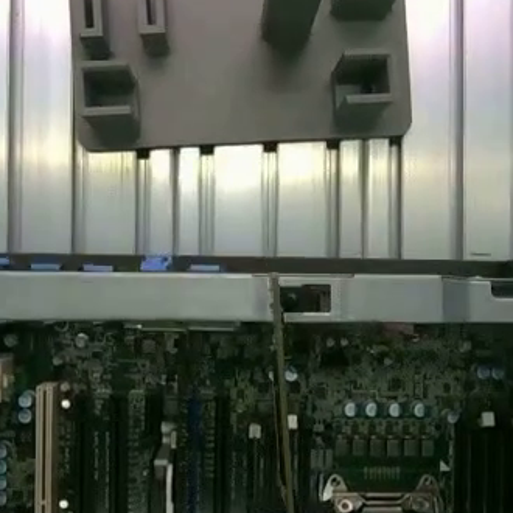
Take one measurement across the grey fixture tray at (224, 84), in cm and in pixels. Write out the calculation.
Physical span ≈ 20.3 cm
Edge pixels: (72, 31), (406, 25)
Span in the image = sqrt((406 - 72)^2 + (31 - 25)^2) = 334 px
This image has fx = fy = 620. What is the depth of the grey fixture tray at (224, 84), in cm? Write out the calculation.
Distance from the camera = focal length * physical span / span in the image = 620 * 20.3 / 334 = 37.7 cm
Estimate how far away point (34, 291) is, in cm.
21.2
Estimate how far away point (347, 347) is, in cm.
36.8
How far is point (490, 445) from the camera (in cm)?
36.9
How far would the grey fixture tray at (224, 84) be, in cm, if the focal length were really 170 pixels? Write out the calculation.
Distance from the camera = focal length * physical span / span in the image = 170 * 20.3 / 334 = 10.3 cm
